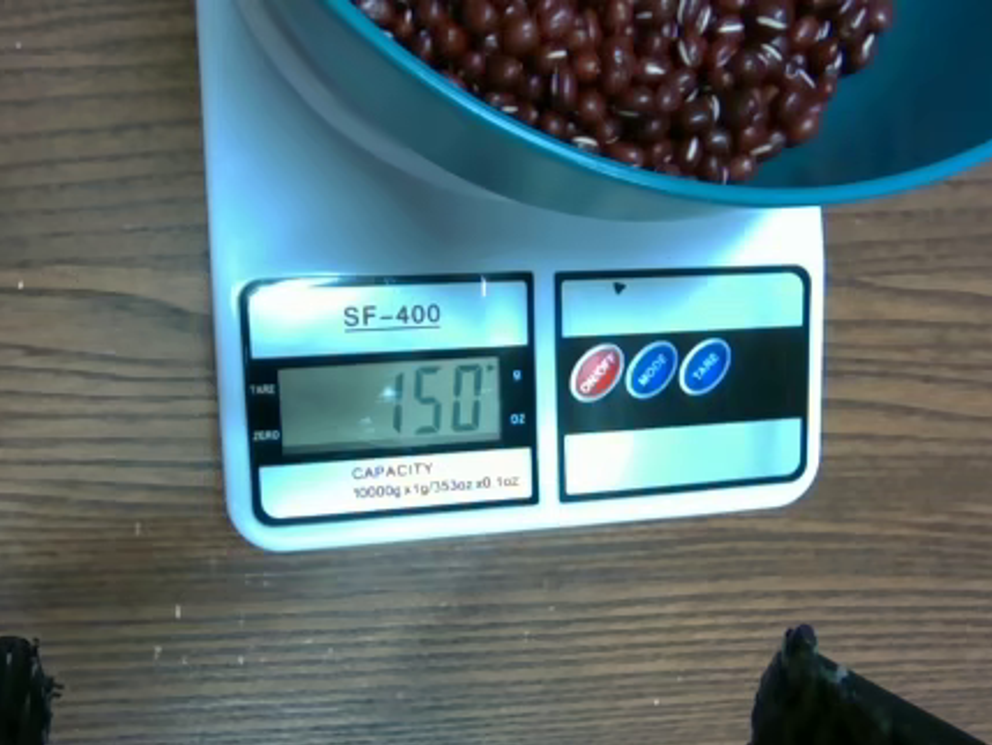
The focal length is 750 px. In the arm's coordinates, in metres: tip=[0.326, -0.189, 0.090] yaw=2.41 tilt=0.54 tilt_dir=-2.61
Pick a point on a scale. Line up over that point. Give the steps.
Scale: at (546, 396)
Spot straight below the gripper: (343, 570)
Gap right in the picture ~ 0.047 m
Gap up in the picture ~ 0.045 m
Picture right, in the arm's axes = (cos(yaw), sin(yaw)) = (cos(2.41), sin(2.41)) = (-0.744, 0.668)
Picture up, in the arm's axes = (-sin(yaw), cos(yaw)) = (-0.668, -0.744)
Move = gap right * picture right + gap up * picture up = 0.047 * (-0.744, 0.668) + 0.045 * (-0.668, -0.744) = (-0.065, -0.002) m
Goal = tip + move = (0.326, -0.189) + (-0.065, -0.002) = (0.261, -0.191) m
Length of the move = sqrt((-0.065)**2 + (-0.002)**2) = 0.065 m
Lined up before moving (within 0.02 m)? 0.065 >= 0.02, so no
